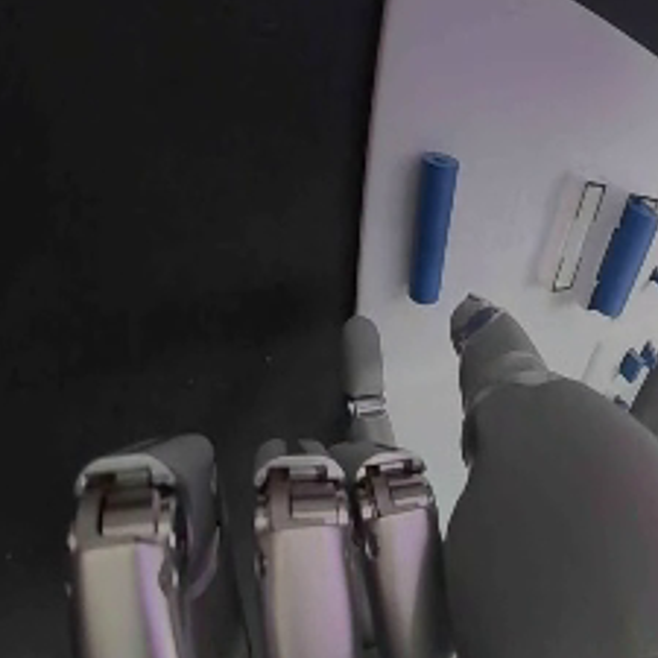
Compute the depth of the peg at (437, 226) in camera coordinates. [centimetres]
~14.5 centimetres
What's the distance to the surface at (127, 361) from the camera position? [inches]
~5.8 inches
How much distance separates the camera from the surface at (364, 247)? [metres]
~0.157 metres
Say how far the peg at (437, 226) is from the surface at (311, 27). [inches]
~2.8 inches
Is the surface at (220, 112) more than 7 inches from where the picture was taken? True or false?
False
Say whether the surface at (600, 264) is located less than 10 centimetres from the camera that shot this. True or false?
False
